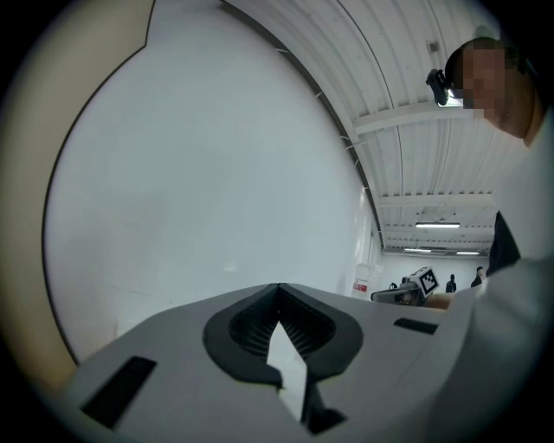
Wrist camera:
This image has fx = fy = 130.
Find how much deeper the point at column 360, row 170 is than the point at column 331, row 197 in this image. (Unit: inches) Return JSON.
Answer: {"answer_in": 31.0}
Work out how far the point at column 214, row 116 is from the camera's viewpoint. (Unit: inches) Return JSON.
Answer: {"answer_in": 16.5}
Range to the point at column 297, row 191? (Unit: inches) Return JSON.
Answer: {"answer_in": 30.7}
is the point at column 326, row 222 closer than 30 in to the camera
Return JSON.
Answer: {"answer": false}
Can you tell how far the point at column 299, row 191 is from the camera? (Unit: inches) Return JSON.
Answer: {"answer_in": 31.5}
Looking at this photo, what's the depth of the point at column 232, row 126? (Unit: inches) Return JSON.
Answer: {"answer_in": 18.9}
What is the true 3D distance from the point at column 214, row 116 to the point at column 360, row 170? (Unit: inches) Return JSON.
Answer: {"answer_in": 88.5}
